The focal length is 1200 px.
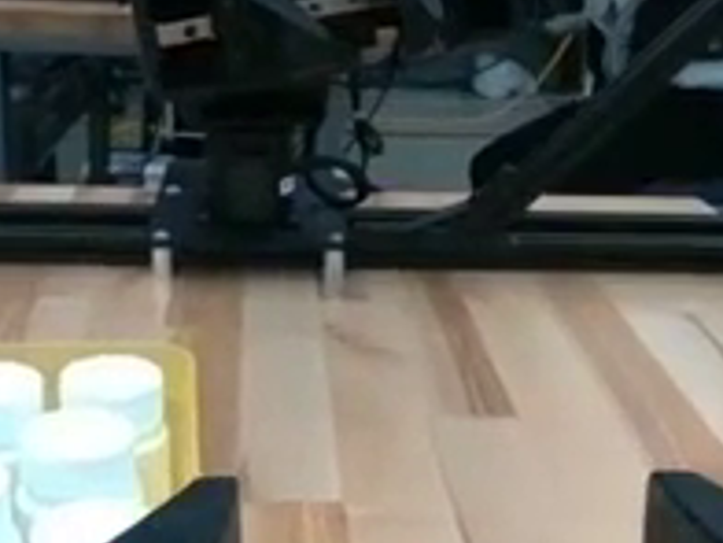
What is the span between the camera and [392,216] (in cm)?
80.0

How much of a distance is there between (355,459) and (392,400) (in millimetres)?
62

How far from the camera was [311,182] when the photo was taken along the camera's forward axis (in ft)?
2.554

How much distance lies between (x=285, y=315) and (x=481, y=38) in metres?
0.191

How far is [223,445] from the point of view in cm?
52.3

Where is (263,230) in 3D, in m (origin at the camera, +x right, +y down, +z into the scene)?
(-0.062, -0.025, 0.753)

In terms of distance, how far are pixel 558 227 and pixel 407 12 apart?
29.4 cm

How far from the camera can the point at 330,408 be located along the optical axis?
1.856ft

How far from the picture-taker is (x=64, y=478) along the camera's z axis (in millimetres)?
360

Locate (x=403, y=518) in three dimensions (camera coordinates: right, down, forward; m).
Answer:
(0.016, 0.098, 0.470)

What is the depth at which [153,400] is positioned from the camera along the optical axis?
1.344 ft

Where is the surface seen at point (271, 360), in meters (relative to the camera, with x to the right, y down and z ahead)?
(-0.047, 0.046, 0.617)

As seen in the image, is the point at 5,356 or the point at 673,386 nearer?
the point at 5,356

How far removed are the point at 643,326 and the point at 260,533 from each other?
316 millimetres

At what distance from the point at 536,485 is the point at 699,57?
1.245 ft

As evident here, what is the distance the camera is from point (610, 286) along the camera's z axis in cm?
75.1

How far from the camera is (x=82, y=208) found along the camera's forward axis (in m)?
0.800

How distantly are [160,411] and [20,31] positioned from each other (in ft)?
5.490

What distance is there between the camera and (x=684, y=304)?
72.6 cm
